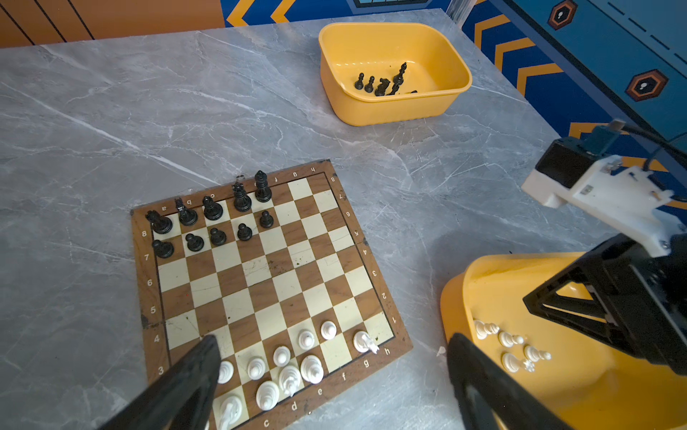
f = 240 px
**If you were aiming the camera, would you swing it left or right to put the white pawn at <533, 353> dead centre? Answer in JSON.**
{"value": "right"}

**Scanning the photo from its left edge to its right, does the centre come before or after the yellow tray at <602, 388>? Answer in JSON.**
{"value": "before"}

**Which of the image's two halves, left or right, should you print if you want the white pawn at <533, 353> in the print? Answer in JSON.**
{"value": "right"}

